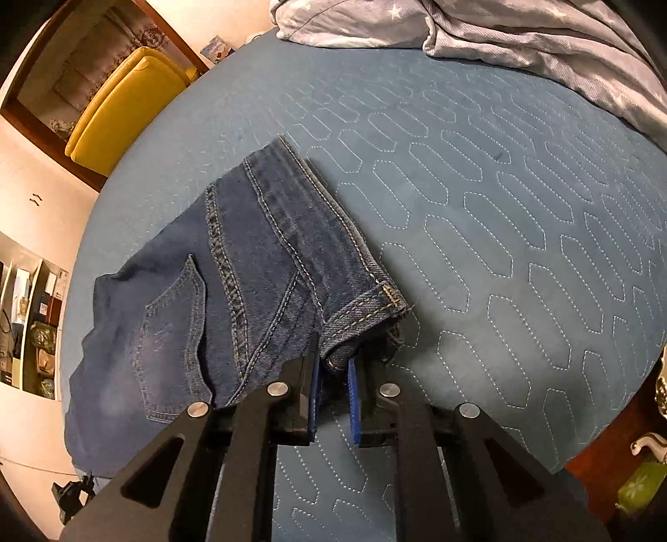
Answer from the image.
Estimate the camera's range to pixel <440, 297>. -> 13.8 centimetres
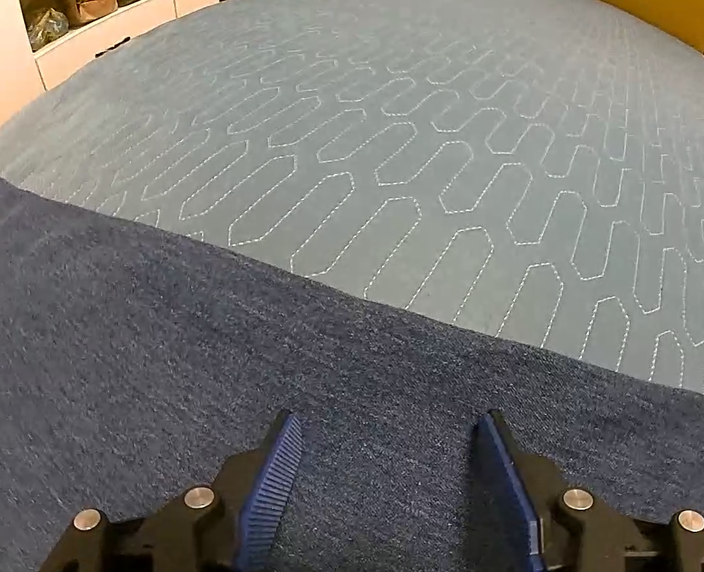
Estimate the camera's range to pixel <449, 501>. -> 10.3 centimetres
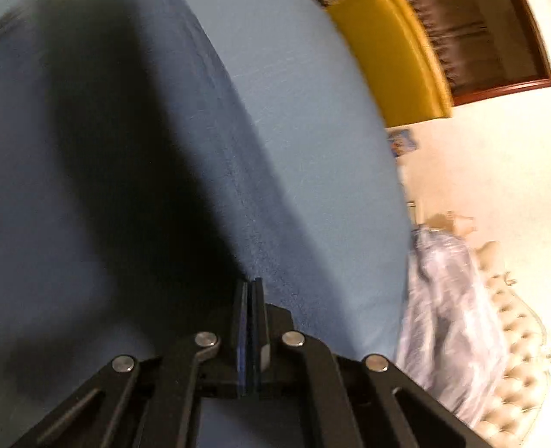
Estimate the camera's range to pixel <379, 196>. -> 84.7 centimetres
